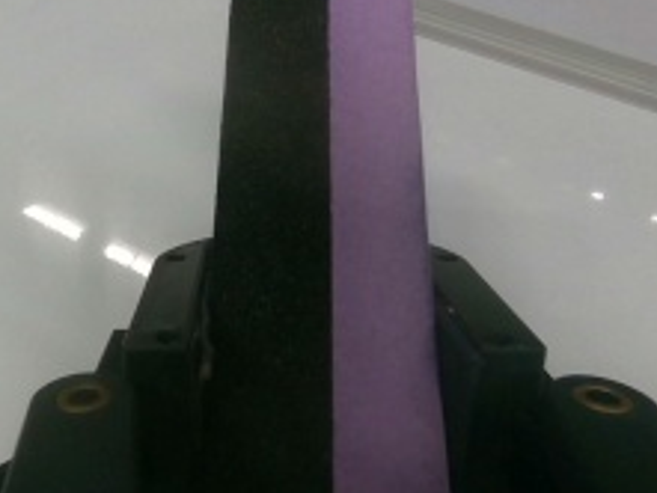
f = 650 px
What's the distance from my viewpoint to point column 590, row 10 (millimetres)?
240 millimetres
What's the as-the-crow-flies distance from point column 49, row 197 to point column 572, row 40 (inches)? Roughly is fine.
7 inches
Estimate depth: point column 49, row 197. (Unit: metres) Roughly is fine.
0.17 metres
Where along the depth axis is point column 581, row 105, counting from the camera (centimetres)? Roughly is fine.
20 centimetres
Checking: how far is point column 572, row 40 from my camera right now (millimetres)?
218 millimetres
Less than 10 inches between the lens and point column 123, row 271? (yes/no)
yes
